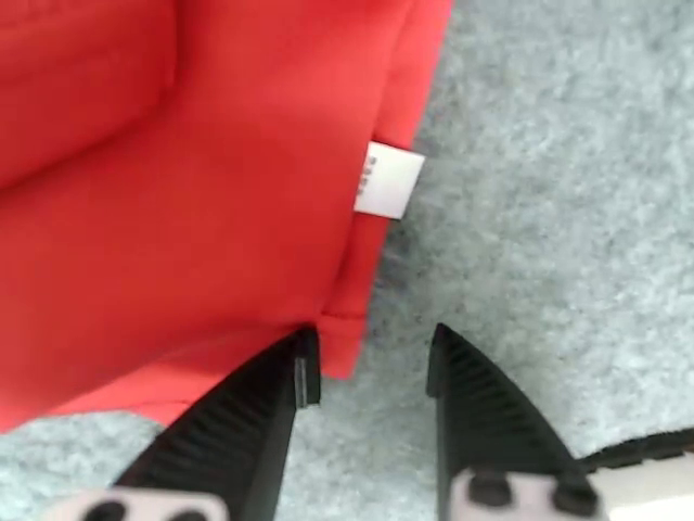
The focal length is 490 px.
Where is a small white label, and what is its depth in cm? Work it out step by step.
Position in the image: (387, 179)
Edges: (381, 216), (397, 149)
Span in pixels = √((397 - 381)² + (216 - 149)²) = 69 px
True span ≈ 1.6 cm
Distance = focal length × true span / span in pixels = 490 × 1.6 / 69 = 11.4 cm
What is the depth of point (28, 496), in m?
0.15
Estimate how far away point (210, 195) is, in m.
0.10
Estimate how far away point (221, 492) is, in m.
0.08
